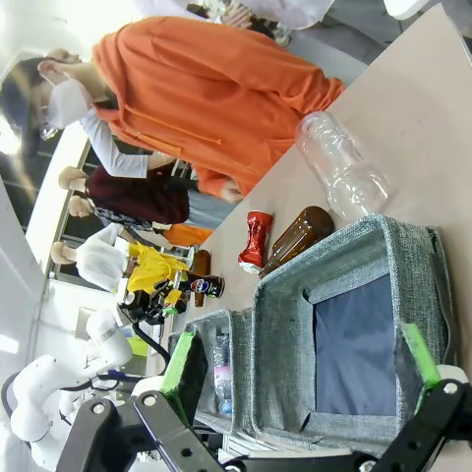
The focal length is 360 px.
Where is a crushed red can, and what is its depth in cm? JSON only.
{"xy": [260, 221], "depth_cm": 72.9}
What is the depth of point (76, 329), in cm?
529.4
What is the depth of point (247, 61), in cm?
67.6
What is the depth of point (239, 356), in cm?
56.4
